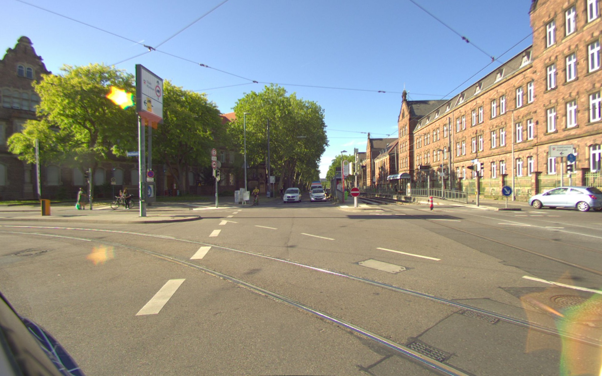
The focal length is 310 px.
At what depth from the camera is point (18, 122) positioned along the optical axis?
127 feet

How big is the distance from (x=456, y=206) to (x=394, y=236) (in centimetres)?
1820

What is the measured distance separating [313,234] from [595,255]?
6.68 m

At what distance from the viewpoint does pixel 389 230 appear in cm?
1101

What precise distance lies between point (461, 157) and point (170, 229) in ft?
157

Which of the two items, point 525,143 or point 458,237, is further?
point 525,143

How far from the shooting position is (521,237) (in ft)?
29.8

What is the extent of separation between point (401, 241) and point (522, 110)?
114 feet

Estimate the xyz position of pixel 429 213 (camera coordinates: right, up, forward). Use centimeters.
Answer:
(801, -155, 1885)

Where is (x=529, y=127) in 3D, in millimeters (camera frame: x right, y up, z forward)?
(24617, 6118, 33030)

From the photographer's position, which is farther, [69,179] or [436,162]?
[436,162]

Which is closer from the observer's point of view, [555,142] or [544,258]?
[544,258]

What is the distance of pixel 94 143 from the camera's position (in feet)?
96.5

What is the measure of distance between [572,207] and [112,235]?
2395cm

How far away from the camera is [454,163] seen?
5110 cm

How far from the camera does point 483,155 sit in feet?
138

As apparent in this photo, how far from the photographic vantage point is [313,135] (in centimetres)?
5495

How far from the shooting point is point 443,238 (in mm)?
9006

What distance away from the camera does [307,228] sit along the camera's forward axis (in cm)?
1168

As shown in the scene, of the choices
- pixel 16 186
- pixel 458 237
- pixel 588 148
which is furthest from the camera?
pixel 16 186

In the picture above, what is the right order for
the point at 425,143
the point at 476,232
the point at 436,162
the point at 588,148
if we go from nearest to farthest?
the point at 476,232 < the point at 588,148 < the point at 436,162 < the point at 425,143

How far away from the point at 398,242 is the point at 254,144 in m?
36.2

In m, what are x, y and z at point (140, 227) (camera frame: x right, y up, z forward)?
(-6.53, -1.66, 13.11)
